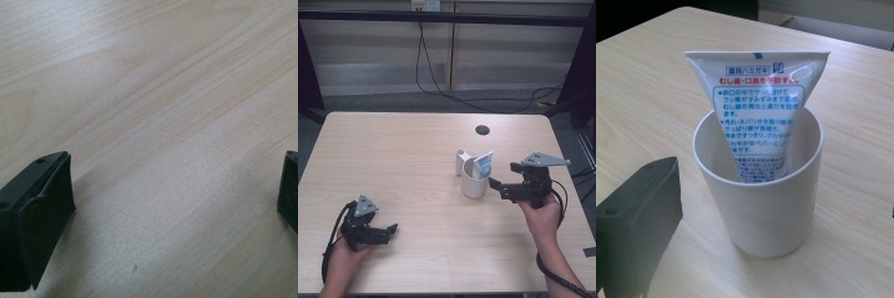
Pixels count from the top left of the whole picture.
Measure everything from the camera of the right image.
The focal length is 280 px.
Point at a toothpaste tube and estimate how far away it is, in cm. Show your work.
Location: (759, 112)
Edge pixels: (757, 52), (757, 182)
Apparent size = 182 - 52 = 130 px
Actual size ≈ 6.3 cm
Distance = focal length * actual size / apparent size = 280 * 6.3 / 130 = 13.6 cm
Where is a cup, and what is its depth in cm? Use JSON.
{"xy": [761, 193], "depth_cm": 14.0}
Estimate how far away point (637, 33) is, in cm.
54.7
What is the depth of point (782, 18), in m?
1.647
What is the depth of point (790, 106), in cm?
12.2
